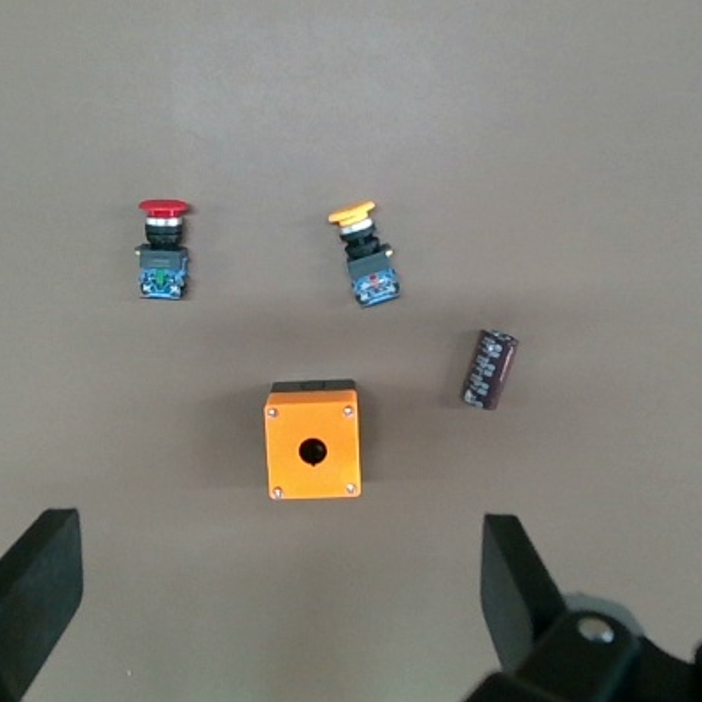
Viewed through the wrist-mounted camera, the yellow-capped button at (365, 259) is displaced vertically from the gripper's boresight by 3.4 cm up.
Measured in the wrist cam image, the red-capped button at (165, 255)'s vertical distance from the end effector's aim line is 3.6 cm up.
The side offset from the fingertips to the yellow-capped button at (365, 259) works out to 4.0 cm right.
